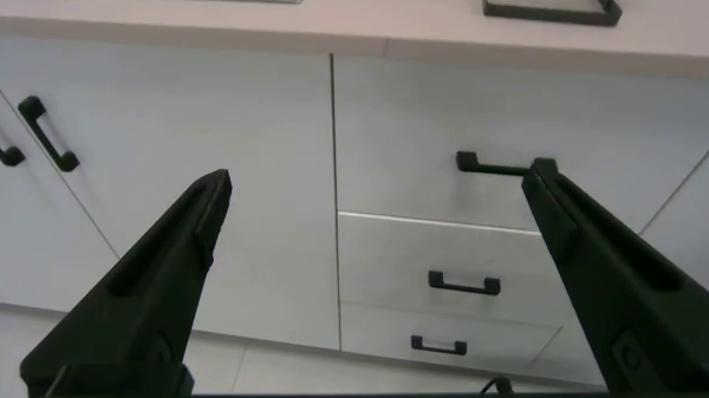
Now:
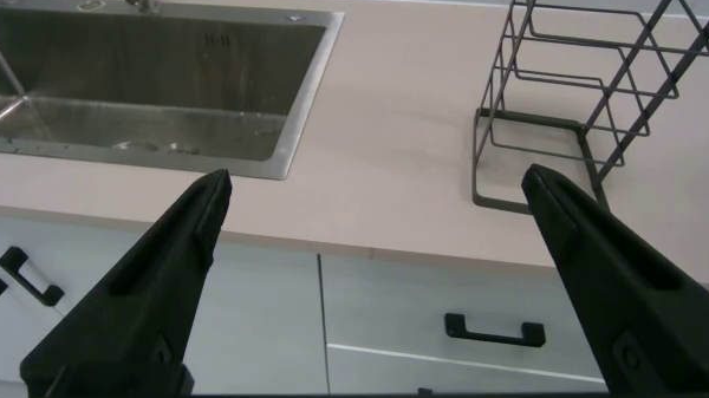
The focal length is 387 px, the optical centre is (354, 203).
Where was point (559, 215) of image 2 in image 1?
on the gripper
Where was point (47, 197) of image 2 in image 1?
[66, 21]
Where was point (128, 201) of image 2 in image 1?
[145, 22]
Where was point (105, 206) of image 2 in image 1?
[123, 25]
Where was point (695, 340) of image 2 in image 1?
on the gripper
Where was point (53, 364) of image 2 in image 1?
on the gripper
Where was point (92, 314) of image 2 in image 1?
on the gripper
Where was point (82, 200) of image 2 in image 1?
[100, 22]
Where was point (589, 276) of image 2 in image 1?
on the gripper
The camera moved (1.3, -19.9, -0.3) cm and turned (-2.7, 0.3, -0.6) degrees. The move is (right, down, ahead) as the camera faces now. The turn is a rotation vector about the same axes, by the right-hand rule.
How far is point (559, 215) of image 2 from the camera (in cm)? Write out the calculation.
In image 1: it moves with the camera, so can't triangulate
Depth ≈ 10.9 cm
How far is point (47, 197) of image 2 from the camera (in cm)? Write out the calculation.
In image 1: (66, 21)
Lens distortion: small
With the camera's turn undone = (66, 21) rotated by (2.7, -0.3, 0.6) degrees = (58, -6)
Parallax in y = -6 − 197 = -203 px
Pixels from centre = -6 − 203 = -209 px
Depth = (focal length × move down − pixels from centre × move ahead) ÷ parallax = (387 × (-19.9) − (-209) × (-0.3)) ÷ (-203) = (-7701.3 − 62.7) ÷ (-203) = -7764 ÷ (-203) = 38.2 cm
